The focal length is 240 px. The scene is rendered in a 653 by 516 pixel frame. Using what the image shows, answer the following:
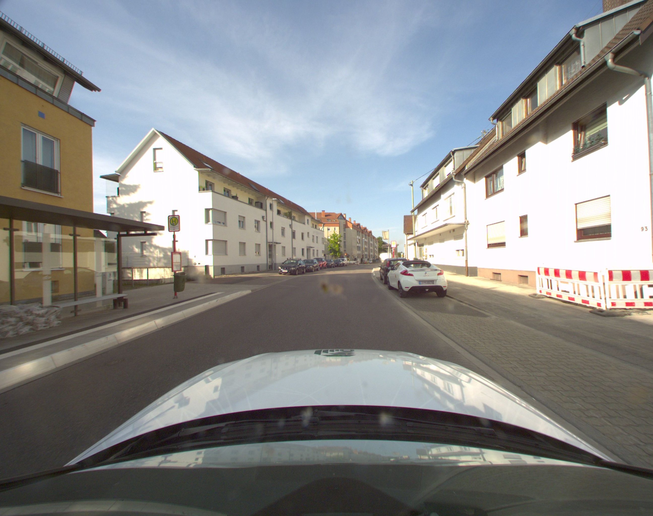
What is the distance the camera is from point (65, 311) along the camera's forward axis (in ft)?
19.6

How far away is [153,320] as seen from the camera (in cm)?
578

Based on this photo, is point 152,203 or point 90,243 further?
point 152,203

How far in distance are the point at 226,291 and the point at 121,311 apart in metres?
3.94

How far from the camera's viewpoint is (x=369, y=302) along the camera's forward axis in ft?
27.0

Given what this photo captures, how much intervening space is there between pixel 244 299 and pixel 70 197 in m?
8.30

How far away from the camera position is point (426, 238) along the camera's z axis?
80.1 feet

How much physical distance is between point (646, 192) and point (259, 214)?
28.6 meters

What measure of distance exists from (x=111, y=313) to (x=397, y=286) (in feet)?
29.9

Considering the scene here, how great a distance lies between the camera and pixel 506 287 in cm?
1039

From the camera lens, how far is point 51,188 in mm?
9227

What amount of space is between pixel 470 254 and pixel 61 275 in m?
19.8

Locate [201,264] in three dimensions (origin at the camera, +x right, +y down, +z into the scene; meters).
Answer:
(-11.53, 0.72, 21.69)

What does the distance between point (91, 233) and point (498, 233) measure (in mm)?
19345

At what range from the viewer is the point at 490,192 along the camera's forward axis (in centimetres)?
1404

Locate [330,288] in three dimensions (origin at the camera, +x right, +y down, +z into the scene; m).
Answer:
(-0.04, 1.57, 12.34)

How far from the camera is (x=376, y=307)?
24.5 feet

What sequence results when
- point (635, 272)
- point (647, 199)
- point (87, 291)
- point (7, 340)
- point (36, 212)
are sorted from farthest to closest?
point (87, 291) → point (647, 199) → point (635, 272) → point (36, 212) → point (7, 340)

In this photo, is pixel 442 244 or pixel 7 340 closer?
pixel 7 340

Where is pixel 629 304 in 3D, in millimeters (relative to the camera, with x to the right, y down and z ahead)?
(7071, 1134, 5783)

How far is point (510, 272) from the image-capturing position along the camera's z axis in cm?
1172

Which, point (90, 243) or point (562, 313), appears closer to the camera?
point (562, 313)

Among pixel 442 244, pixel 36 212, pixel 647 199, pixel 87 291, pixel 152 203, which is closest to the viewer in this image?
pixel 36 212
